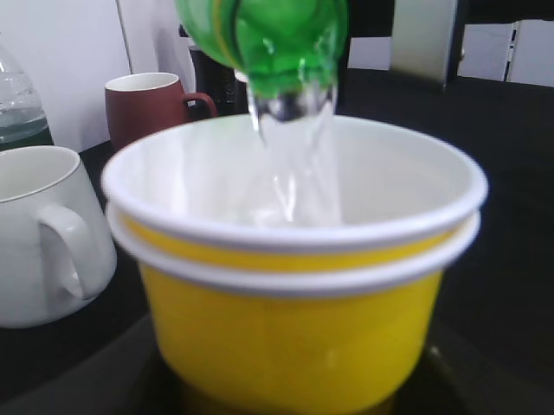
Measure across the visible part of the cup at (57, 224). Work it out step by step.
Physical size ≈ 11.2 cm
Endpoints: (57, 147), (57, 318)
Apparent size = 318 - 147 = 171 px
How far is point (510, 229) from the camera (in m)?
0.320
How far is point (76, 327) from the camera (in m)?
0.253
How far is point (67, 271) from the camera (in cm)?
25.0
